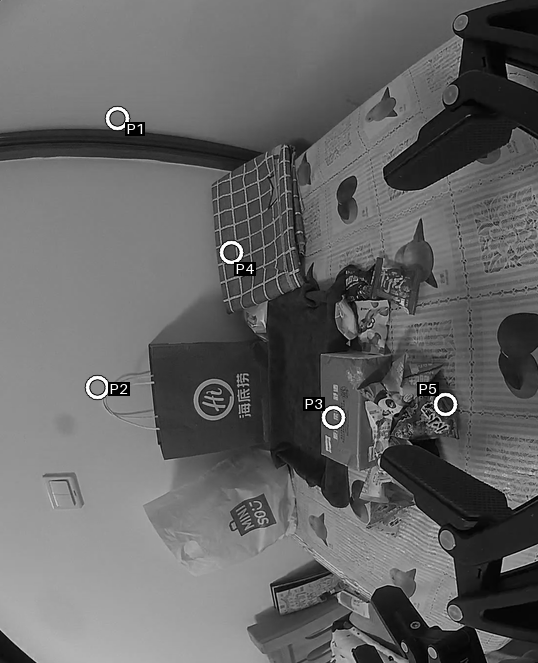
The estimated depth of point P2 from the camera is 22.6 in.
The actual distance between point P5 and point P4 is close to 21.4 in.
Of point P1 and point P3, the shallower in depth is point P3.
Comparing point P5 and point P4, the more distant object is point P4.
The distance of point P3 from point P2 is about 19.3 in.
